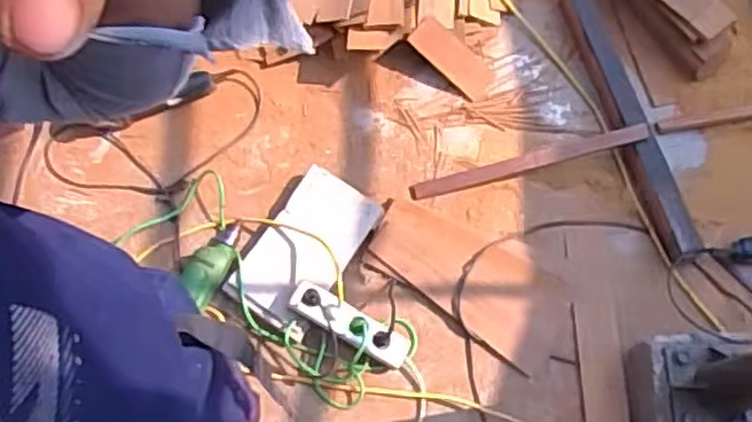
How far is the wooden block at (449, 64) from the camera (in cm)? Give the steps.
Opposite edges: (416, 26), (488, 91)
Physical size ≈ 20.7 cm
Size in the image = √((488 - 416)² + (91 - 26)²) = 97 px
Focal length ≈ 750 px
Distance from the camera = focal length · physical size / size in the image = 750 · 20.7 / 97 = 160.1 cm
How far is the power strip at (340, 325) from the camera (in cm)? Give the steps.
Opposite edges: (293, 291), (407, 359)
Physical size ≈ 24.3 cm
Size in the image = √((407 - 293)² + (359 - 291)²) = 133 px
Distance from the camera = focal length · physical size / size in the image = 750 · 24.3 / 133 = 137.0 cm
